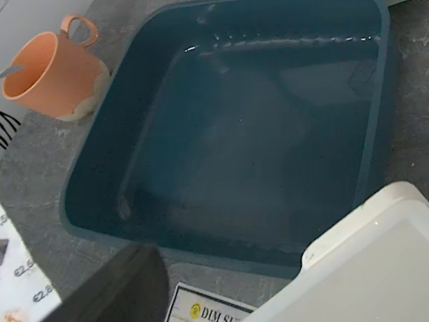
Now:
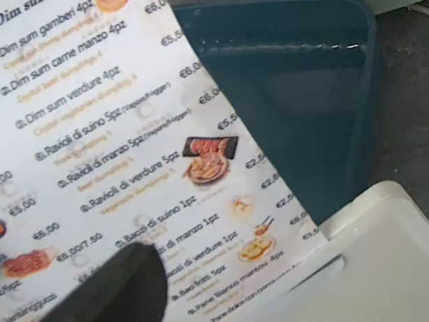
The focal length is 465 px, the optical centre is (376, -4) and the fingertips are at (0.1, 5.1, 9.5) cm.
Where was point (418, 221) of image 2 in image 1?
out of view
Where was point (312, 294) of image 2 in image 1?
[325, 297]
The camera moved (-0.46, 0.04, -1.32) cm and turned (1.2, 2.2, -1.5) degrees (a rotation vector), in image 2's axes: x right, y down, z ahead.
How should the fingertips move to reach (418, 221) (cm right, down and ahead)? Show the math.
Match in image 1: out of view, so can't triangulate
Depth ≈ 22.5 cm
Right of the camera ≈ 2.1 cm
Down from the camera ≈ 10.2 cm
From the fingertips = (right, down, depth) - fingertips = (2.1, 10.2, 22.5) - (0.1, 5.1, 9.5) = (2.0, 5.1, 13.0) cm
Is that point where the fingertips would close? no
